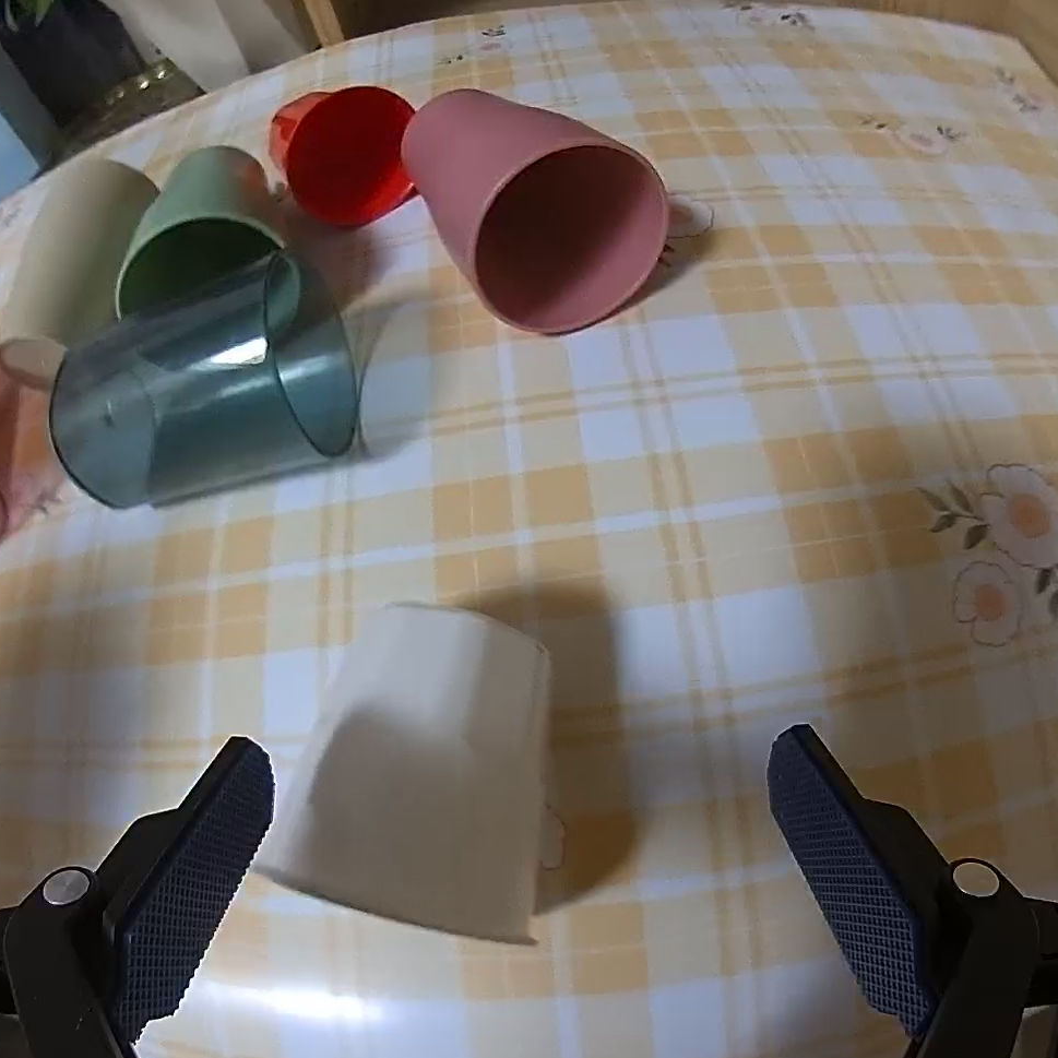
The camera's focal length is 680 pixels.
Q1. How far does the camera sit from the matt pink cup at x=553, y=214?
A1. The z-distance from the camera to the matt pink cup at x=553, y=214 is 0.24 m.

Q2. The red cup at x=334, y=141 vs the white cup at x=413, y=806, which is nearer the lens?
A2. Depth-wise, of the red cup at x=334, y=141 and the white cup at x=413, y=806, the nearer is the white cup.

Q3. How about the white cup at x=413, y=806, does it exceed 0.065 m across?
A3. No.

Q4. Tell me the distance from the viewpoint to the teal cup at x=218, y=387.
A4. The range from the camera to the teal cup at x=218, y=387 is 0.17 m.

